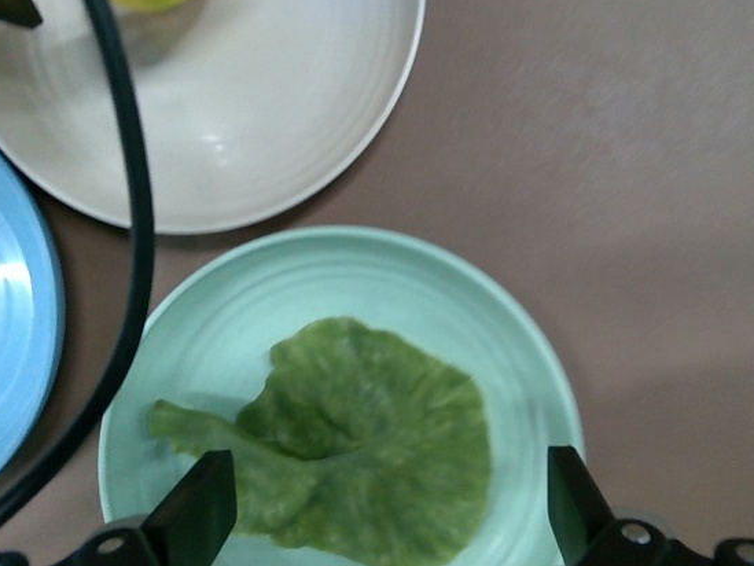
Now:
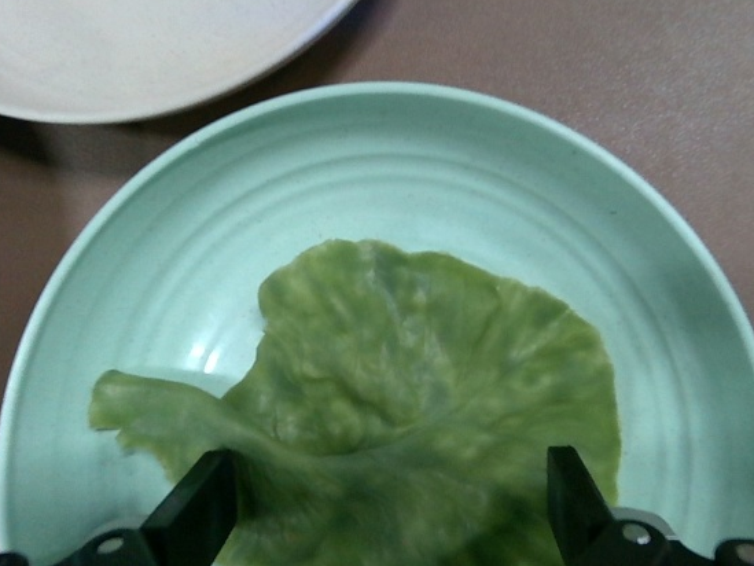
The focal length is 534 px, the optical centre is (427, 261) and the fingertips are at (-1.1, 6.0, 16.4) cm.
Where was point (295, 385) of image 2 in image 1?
[290, 408]
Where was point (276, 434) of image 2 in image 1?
[275, 438]
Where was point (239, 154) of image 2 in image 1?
[262, 258]
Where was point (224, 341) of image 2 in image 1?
[243, 373]
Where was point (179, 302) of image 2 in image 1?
[214, 346]
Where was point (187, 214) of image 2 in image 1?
[223, 292]
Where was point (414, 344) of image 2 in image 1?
[370, 388]
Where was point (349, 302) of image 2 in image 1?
[329, 361]
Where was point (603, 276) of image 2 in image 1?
[496, 358]
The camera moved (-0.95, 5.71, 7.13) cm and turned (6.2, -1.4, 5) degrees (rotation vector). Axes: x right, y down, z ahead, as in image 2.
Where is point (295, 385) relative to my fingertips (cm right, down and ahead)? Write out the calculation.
Match in image 1: (290, 408)
Lens distortion: small
With the camera's turn undone = (290, 408) rotated by (-6.2, 1.4, -5) degrees = (315, 483)
Parallax in y = 483 - 385 = 98 px
Pixels from centre = 483 - 261 = 222 px
Depth = (focal length * move down - pixels from centre * move ahead) / parallax = (534 * 5.71 - 222 * 7.13) / 98 = (3049.14 - 1582.86) / 98 = 1466.28 / 98 = 15.0 cm
Right of the camera = (x - centre x) * depth / focal length = (295 - 427) * 15.0 / 534 = -3.7 cm
Down from the camera = (y - centre y) * depth / focal length = (385 - 261) * 15.0 / 534 = 3.5 cm
From the fingertips = (right, down, depth) - fingertips = (-3.7, 3.5, 15.0) - (-1.1, 6.0, 16.4) = (-2.6, -2.5, -1.4) cm
Would the fingertips close on that exact spot? no
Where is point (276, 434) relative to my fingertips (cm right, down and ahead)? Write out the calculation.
Match in image 1: (275, 438)
Lens distortion: small
With the camera's turn undone = (275, 438) rotated by (-6.2, 1.4, -5) degrees = (302, 516)
Parallax in y = 516 - 434 = 82 px
Pixels from centre = 516 - 261 = 255 px
Depth = (focal length * move down - pixels from centre * move ahead) / parallax = (534 * 5.71 - 255 * 7.13) / 82 = (3049.14 - 1818.15) / 82 = 1230.99 / 82 = 15.0 cm
Right of the camera = (x - centre x) * depth / focal length = (276 - 427) * 15.0 / 534 = -4.2 cm
Down from the camera = (y - centre y) * depth / focal length = (434 - 261) * 15.0 / 534 = 4.9 cm
From the fingertips = (right, down, depth) - fingertips = (-4.2, 4.9, 15.0) - (-1.1, 6.0, 16.4) = (-3.1, -1.1, -1.4) cm
Would the fingertips close on that exact spot? maybe
